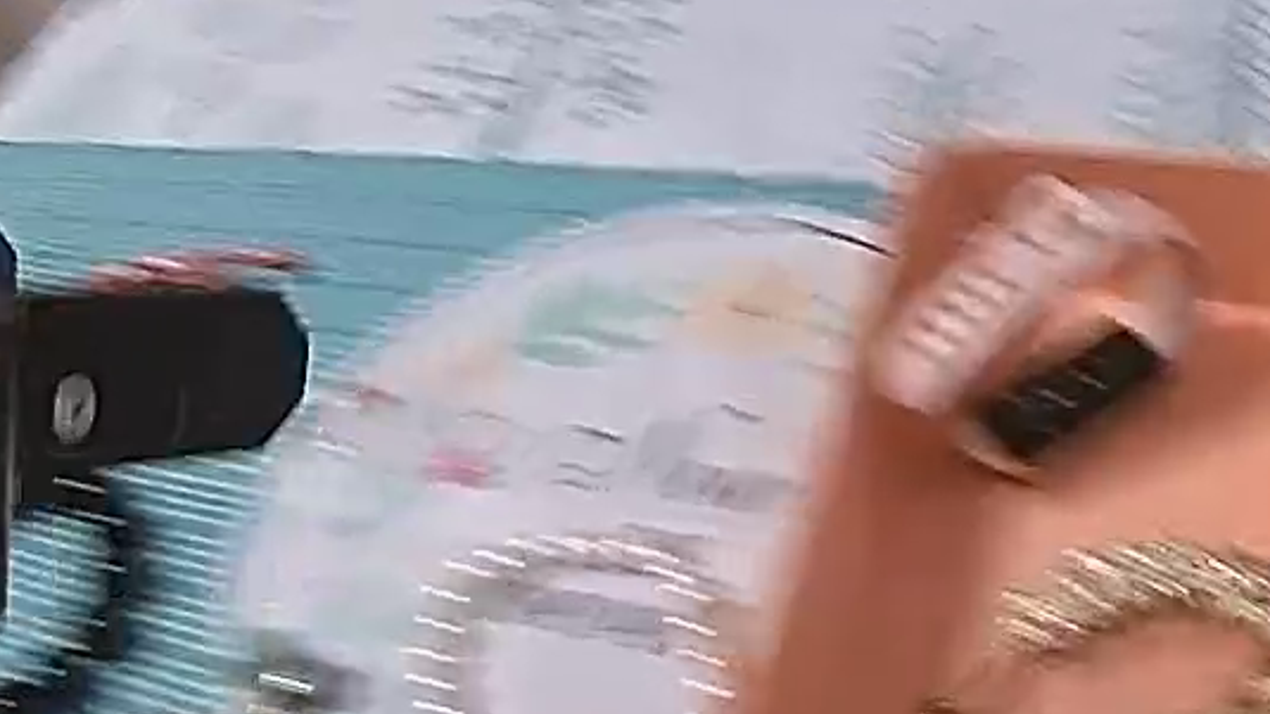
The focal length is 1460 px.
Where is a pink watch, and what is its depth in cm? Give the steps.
Position in the image: (1021, 316)
Endpoints: (960, 424), (1152, 206)
Size in the image = sqrt((1152 - 960)**2 + (424 - 206)**2) = 290 px
True size ~ 5.9 cm
Distance from the camera = focal length * true size / size in the image = 1460 * 5.9 / 290 = 29.7 cm
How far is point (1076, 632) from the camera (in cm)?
27.8
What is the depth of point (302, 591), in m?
0.323
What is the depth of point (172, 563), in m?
0.336
